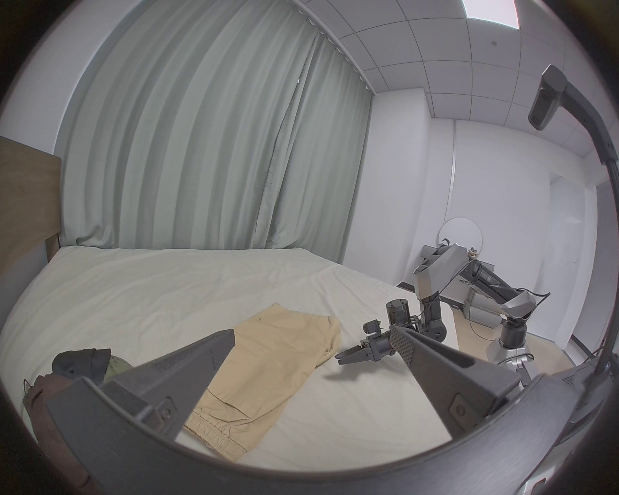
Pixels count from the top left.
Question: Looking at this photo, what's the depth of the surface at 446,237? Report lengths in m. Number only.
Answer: 2.04

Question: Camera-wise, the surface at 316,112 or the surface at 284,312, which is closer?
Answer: surface at 284,312

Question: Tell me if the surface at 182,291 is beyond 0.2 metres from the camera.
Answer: yes

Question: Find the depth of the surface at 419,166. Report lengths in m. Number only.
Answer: 1.76

